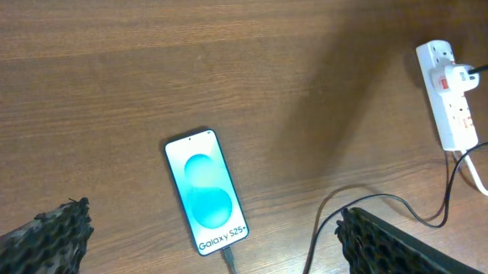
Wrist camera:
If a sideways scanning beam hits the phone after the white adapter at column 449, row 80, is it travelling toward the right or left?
Left
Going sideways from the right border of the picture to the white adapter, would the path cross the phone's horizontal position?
No
